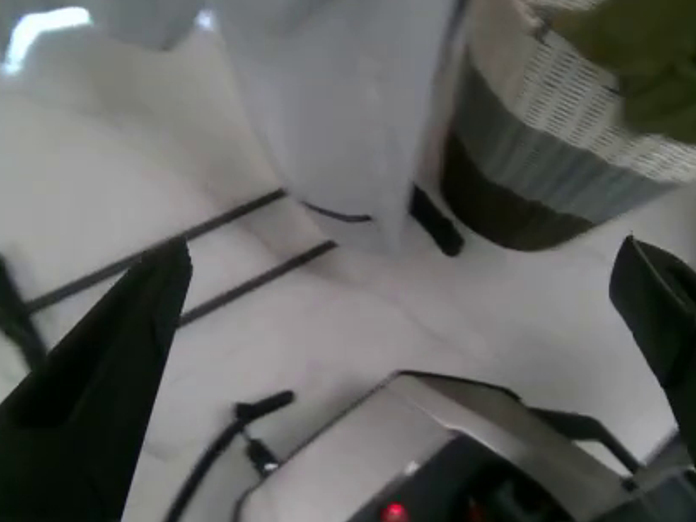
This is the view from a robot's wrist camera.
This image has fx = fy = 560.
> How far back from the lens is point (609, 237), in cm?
Somewhere near 119.3 cm.
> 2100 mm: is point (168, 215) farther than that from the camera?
no
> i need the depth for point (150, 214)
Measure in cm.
That's 105.4 cm.
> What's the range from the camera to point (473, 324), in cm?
Around 104.3 cm.
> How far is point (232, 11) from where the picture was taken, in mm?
484 mm, roughly.
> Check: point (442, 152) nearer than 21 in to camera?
no
